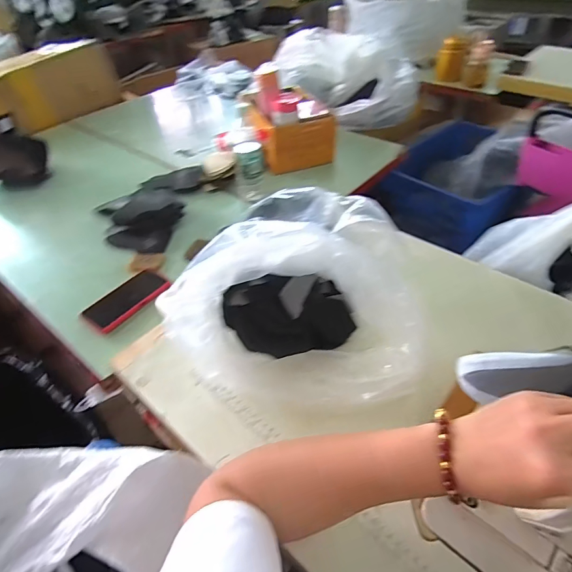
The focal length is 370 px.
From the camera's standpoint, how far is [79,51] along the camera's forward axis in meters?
1.451

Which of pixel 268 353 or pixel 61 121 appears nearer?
pixel 268 353

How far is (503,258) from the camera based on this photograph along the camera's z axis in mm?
673

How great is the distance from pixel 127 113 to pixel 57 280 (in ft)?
3.453

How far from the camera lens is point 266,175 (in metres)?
1.113

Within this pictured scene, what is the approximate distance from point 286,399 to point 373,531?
0.545 ft

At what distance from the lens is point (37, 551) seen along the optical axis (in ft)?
1.353

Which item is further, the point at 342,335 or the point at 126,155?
the point at 126,155

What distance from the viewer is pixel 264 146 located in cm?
102.3

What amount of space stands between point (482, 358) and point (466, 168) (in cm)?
113.5

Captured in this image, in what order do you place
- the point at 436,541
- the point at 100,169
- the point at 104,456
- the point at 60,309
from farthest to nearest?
the point at 100,169
the point at 60,309
the point at 104,456
the point at 436,541

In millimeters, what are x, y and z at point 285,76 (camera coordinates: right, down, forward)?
(-4, -792, 1405)

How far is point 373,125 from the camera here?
134.5 cm

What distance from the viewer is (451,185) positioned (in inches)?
55.18

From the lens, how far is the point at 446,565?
0.364 m

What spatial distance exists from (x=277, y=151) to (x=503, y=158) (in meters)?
0.758

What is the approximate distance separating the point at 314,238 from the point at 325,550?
1.075 feet

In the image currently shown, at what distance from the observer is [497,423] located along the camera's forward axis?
27.1cm

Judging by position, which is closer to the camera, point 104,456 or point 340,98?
point 104,456

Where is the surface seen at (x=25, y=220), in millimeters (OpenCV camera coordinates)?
(-677, -170, 966)

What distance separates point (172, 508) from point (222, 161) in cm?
80.7

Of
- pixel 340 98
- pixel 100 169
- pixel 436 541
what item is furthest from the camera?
pixel 340 98

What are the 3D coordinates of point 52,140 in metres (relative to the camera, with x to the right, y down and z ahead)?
(-0.873, -0.546, 1.393)
